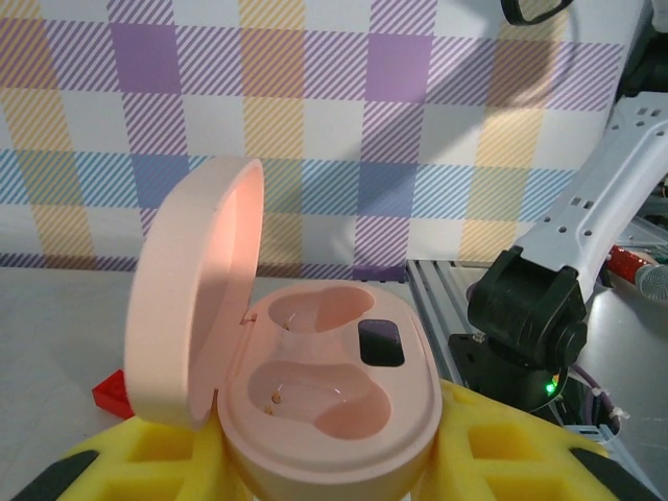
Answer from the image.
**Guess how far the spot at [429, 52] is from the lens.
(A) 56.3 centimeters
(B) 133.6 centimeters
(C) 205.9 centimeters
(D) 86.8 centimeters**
A

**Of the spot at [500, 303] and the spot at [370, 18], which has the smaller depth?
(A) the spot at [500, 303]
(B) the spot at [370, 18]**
A

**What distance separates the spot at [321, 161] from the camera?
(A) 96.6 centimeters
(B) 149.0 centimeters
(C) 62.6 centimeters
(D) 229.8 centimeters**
C

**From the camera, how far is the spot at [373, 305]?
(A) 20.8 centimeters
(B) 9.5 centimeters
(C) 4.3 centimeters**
B

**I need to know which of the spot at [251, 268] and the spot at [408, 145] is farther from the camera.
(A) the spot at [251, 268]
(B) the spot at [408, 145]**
B

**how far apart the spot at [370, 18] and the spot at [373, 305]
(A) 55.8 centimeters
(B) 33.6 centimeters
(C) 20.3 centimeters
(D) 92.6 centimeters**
A

